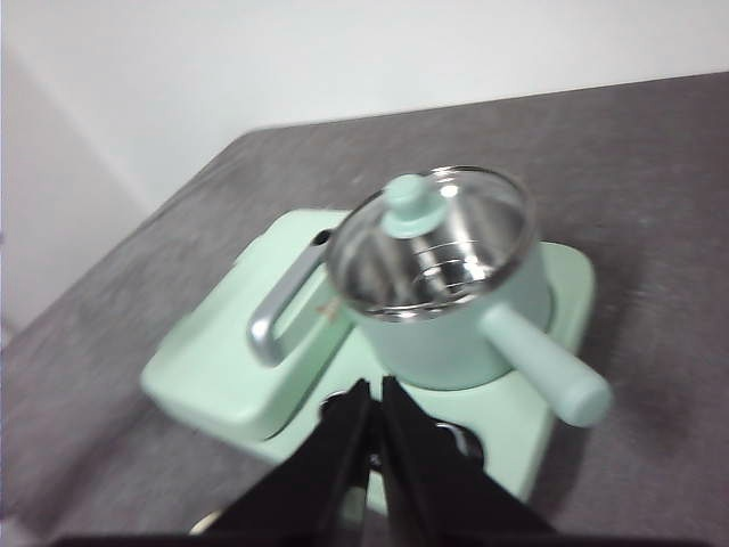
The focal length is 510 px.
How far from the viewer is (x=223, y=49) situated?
0.989 metres

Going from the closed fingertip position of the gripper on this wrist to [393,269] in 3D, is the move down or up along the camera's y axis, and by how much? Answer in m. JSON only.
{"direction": "up", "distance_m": 0.032}

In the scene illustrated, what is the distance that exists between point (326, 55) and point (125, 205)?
40.03 inches

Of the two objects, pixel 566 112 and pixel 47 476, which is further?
pixel 566 112

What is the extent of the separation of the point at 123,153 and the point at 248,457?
1.267 m

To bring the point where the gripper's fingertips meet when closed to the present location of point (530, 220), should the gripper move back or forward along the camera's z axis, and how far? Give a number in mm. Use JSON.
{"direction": "forward", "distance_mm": 211}

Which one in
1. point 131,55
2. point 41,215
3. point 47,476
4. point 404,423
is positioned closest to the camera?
point 404,423

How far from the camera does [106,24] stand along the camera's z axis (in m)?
1.090

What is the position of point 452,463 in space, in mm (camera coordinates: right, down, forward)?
(13, 31, 83)

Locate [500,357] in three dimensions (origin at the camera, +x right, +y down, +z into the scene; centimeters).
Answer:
(8.6, 5.8, 34.9)

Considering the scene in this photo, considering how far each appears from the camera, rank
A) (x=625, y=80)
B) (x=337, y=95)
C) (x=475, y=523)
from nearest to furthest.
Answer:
(x=475, y=523), (x=625, y=80), (x=337, y=95)

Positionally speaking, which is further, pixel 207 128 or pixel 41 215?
pixel 41 215

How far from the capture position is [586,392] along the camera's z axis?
0.265 m

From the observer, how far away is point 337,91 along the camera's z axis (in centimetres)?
92.9

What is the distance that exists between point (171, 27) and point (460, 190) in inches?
34.61

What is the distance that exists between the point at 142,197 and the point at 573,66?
133.7cm

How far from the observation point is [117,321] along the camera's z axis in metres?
0.730

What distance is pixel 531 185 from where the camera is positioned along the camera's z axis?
60.3cm

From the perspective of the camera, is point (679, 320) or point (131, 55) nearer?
point (679, 320)

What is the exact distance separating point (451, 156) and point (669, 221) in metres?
0.310

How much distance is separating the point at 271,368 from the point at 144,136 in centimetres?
115.3

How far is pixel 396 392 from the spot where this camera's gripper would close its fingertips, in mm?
13

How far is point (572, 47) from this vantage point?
68.5cm

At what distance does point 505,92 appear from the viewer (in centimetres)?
77.7

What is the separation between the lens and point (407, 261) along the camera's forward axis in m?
0.395

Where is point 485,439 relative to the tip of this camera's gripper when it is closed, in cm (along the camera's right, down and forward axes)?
(7.2, 8.0, 21.3)

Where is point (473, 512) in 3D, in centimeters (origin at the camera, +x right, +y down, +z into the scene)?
(1.3, 3.3, 7.0)
